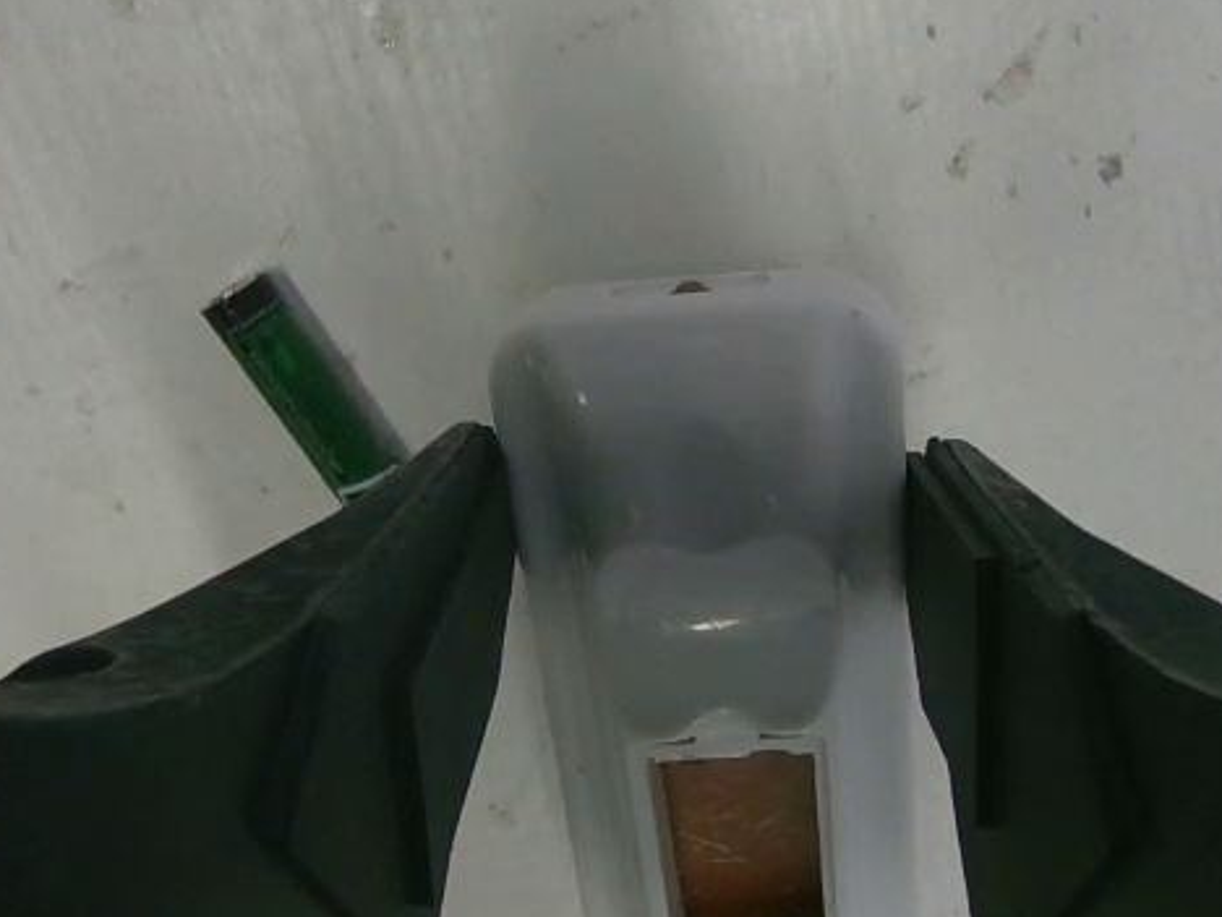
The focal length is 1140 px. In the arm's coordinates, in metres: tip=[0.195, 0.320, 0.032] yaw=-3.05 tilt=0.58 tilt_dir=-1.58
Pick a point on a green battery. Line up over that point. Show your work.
Green battery: at (296, 369)
Going straight down, the gripper lands at: (708, 455)
Error right in the image ≈ -0.057 m
Error up in the image ≈ 0.007 m
Image right, in the arm's axes = (cos(yaw), sin(yaw)) = (cos(-3.05), sin(-3.05)) = (-0.996, -0.091)
Image up, in the arm's axes = (-sin(yaw), cos(yaw)) = (0.091, -0.996)
Move = error right × image right + error up × image up = -0.057 × (-0.996, -0.091) + 0.007 × (0.091, -0.996) = (0.057, -0.002) m
New position = tip + move = (0.195, 0.320) + (0.057, -0.002) = (0.252, 0.318) m
Length of the move = √(0.057² + (-0.002)²) = 0.057 m
Lined up before the move (within 0.02 m)? 0.057 ≥ 0.02, so no
